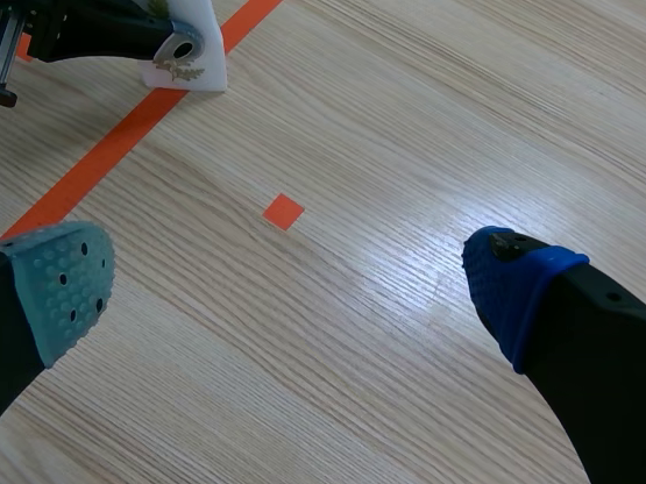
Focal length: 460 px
How far does the spot at (361, 475) lie from the point of view of this shot in cm? Roughly is fine. Answer in a sentence.
Measured from the camera, the spot at (361, 475) is 25 cm away.
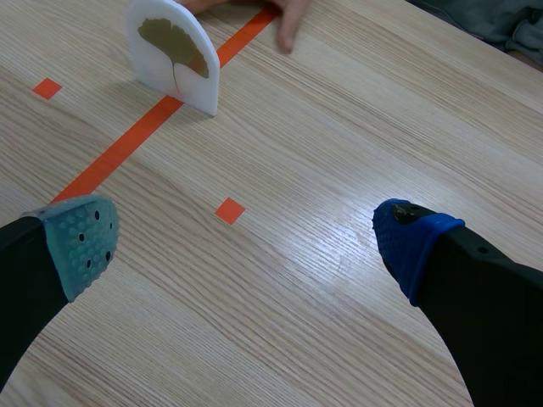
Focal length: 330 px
How far does the spot at (338, 90) lie from the point of view of this shot in cm? Roughly is fine. Answer in a sentence.
Measured from the camera, the spot at (338, 90) is 38 cm away.
